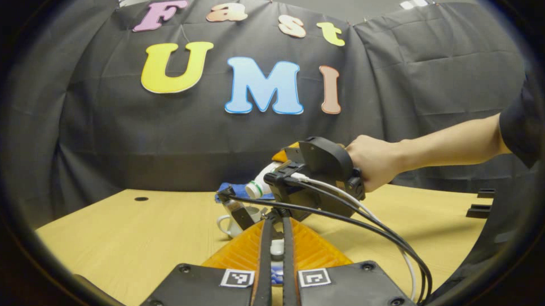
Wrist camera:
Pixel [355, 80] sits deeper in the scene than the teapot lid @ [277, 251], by 87.6 cm.
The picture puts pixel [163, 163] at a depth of 65.4 cm.
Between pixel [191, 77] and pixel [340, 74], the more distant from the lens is pixel [340, 74].
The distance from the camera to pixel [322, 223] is 42.9 cm.
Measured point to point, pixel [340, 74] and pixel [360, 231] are 97.7 cm apart.
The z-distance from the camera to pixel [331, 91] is 91.1 cm.
